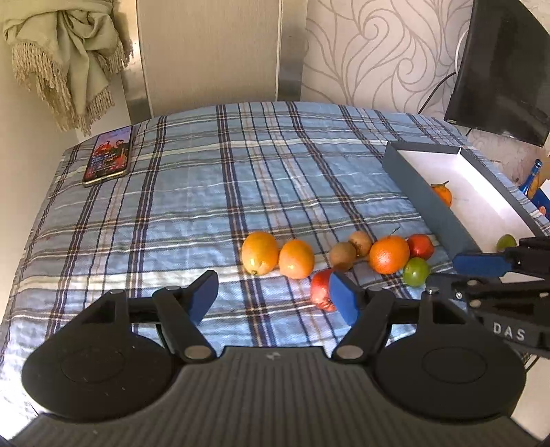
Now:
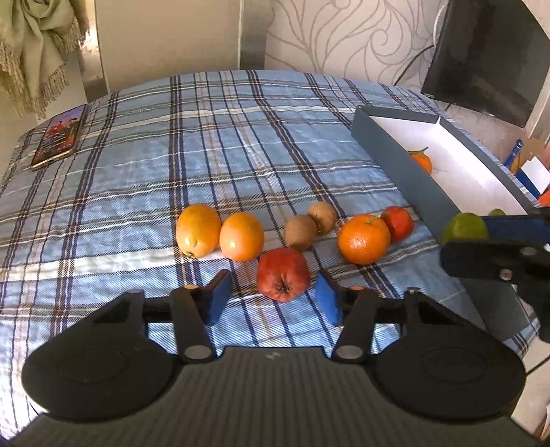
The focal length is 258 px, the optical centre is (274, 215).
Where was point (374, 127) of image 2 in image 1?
[402, 162]
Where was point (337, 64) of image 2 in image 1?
[366, 93]
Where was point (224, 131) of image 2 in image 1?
[272, 162]
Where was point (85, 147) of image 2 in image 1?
[138, 169]
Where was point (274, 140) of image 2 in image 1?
[316, 172]
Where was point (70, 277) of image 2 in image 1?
[139, 289]
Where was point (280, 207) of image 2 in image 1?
[325, 234]
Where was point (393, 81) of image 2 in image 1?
[418, 108]
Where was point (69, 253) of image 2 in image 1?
[136, 268]
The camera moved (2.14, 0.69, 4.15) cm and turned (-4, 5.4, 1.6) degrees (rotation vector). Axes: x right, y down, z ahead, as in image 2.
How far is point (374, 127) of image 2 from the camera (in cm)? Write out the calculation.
In image 1: (402, 162)
Lens distortion: too large to triangulate
Depth ≈ 26.2 cm
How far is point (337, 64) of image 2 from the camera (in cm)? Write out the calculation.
In image 1: (366, 93)
Lens distortion: too large to triangulate
Depth ≈ 55.1 cm
